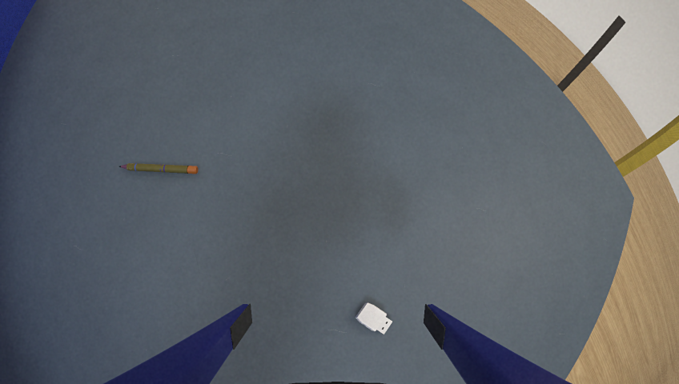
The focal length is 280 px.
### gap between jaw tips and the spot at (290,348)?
Around 4.1 inches to the spot at (290,348).

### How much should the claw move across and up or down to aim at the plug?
1.2 inches to the right and 1.6 inches down, then it's aligned.

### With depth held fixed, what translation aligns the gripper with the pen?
7.3 inches to the left and 3.7 inches up to line up with the pen.

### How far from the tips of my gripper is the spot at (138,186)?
Something like 9.9 inches.

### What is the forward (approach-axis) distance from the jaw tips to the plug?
Close to 3.2 inches.

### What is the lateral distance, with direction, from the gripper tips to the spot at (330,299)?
About 0.3 inches to the left, I think.

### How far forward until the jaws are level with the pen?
It's 4.2 inches.

